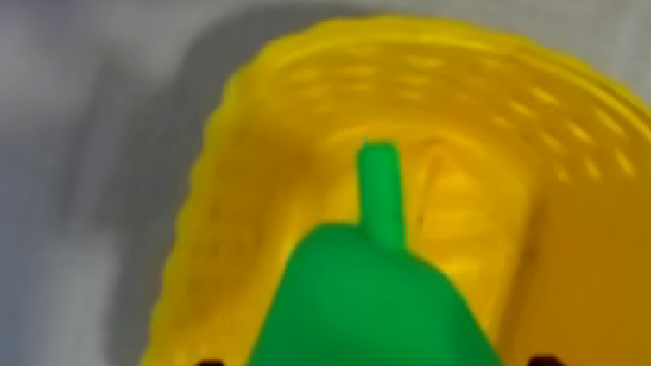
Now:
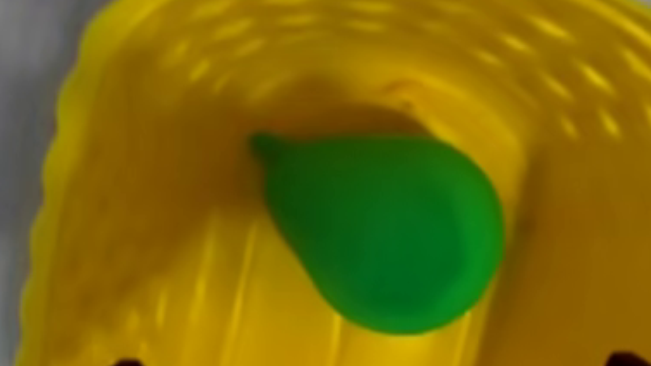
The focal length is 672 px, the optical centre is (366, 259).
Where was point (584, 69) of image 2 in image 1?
[570, 126]
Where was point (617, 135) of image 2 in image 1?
[597, 177]
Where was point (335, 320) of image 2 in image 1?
hidden
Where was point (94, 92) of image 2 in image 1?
[231, 124]
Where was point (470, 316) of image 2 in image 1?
[486, 328]
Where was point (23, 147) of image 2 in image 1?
[129, 177]
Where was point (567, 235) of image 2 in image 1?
[562, 260]
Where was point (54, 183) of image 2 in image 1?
[199, 184]
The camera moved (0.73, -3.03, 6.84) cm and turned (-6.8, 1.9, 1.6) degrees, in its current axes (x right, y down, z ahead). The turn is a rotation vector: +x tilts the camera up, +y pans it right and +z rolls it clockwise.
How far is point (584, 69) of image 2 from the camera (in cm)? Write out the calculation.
Match in image 1: (570, 126)
Lens distortion: too large to triangulate
Depth by eye ≈ 19.2 cm
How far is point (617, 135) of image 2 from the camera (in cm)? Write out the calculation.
Match in image 1: (597, 177)
Lens distortion: too large to triangulate
Depth by eye ≈ 20.9 cm
